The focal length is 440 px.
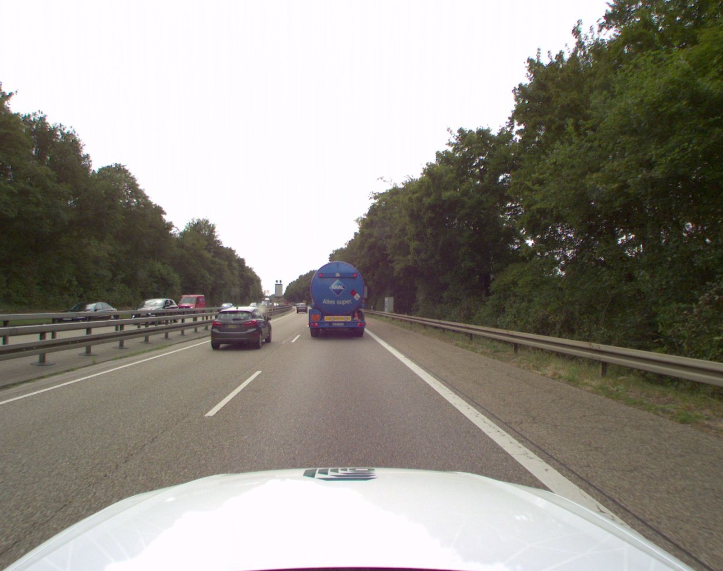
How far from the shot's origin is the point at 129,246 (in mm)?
51453

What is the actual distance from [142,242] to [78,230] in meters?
13.8

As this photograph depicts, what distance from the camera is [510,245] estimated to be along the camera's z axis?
28192 millimetres

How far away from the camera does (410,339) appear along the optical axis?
18.6 meters

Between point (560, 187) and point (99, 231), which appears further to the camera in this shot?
point (99, 231)

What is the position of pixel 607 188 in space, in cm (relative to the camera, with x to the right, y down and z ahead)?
(602, -233, 1132)

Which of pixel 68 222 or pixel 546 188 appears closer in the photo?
pixel 546 188

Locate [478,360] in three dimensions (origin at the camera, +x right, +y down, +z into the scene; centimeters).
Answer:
(303, 197, 1166)

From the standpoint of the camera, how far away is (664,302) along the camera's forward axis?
10284 mm

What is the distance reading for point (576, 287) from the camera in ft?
52.6

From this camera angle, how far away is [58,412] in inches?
232

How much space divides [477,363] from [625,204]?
220 inches

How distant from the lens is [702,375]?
20.3 feet

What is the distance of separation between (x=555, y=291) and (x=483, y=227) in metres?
8.46

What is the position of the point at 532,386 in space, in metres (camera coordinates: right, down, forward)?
(3.03, 1.80, 7.99)

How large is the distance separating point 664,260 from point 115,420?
1190cm

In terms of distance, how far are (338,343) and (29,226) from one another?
31.8 m

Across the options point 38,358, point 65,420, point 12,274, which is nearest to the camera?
point 65,420

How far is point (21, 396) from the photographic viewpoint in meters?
6.91

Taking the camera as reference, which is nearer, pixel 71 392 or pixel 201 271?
pixel 71 392

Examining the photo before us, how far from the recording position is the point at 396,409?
6.24m

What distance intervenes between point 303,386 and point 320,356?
4773mm

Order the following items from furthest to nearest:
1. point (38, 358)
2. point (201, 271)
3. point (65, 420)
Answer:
point (201, 271) > point (38, 358) > point (65, 420)
